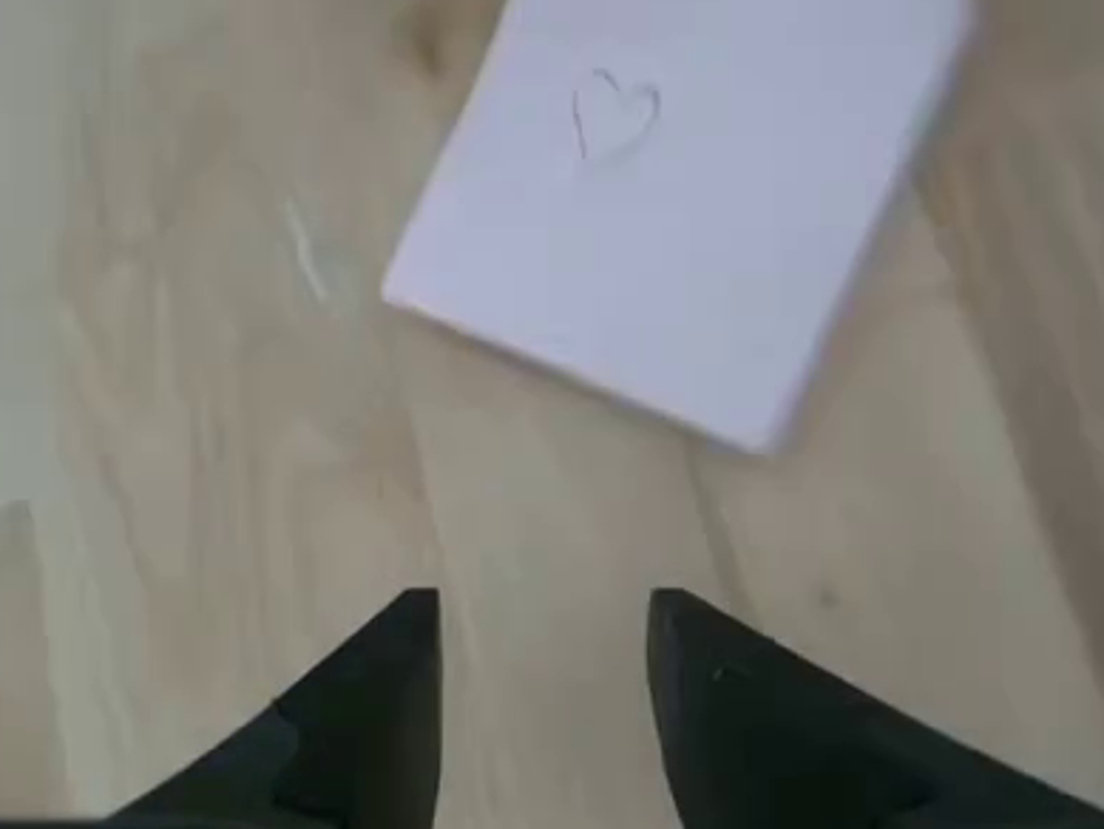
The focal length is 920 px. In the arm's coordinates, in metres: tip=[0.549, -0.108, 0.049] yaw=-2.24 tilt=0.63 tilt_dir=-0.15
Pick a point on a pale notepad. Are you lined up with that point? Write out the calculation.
Pale notepad: pixel (674, 163)
Going straight down, the gripper lands at: (624, 637)
Error right in the picture ≈ 0.015 m
Error up in the picture ≈ 0.077 m
Picture right, in the arm's axes = (cos(yaw), sin(yaw)) = (cos(-2.24), sin(-2.24)) = (-0.620, -0.784)
Picture up, in the arm's axes = (-sin(yaw), cos(yaw)) = (0.784, -0.620)
Move = error right × picture right + error up × picture up = 0.015 × (-0.620, -0.784) + 0.077 × (0.784, -0.620) = (0.051, -0.059) m
Goal = tip + move = (0.549, -0.108) + (0.051, -0.059) = (0.600, -0.167) m
Distance to move = √(0.051² + (-0.059)²) = 0.078 m
Lined up (within 0.02 m)? 0.078 ≥ 0.02, so no
